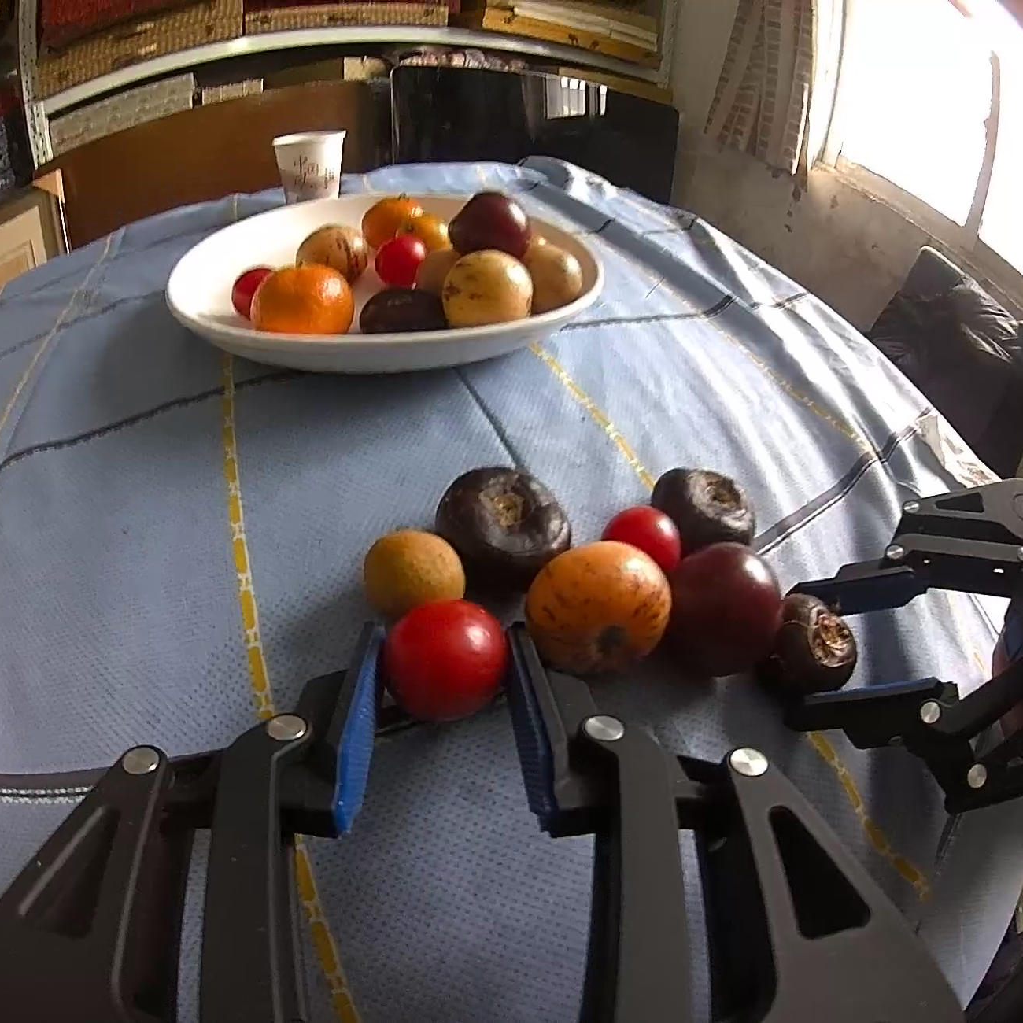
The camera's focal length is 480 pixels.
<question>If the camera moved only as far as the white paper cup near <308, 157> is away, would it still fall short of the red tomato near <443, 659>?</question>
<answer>no</answer>
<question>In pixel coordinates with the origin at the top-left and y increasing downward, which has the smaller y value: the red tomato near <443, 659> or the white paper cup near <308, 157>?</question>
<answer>the white paper cup</answer>
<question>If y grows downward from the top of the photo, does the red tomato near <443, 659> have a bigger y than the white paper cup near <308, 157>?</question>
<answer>yes</answer>
